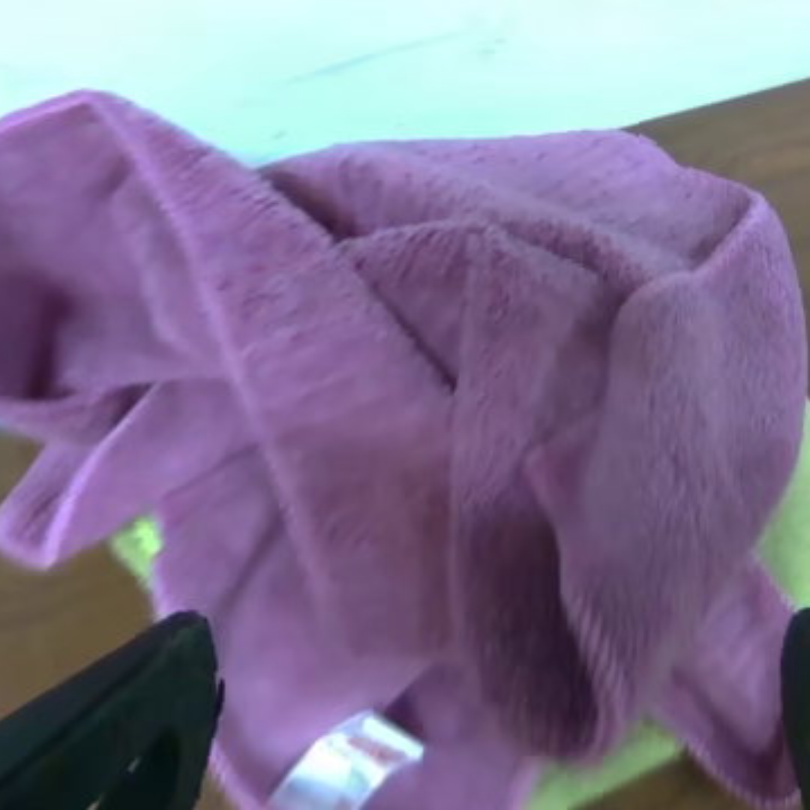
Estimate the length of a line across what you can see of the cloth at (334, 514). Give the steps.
Physical size ≈ 15.7 cm
Endpoints: (329, 727), (343, 147)
Size in pixels = √((343 - 329)² + (727 - 147)²) = 580 px
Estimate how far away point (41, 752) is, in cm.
6.4
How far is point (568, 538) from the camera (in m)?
0.134
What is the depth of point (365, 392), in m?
0.172
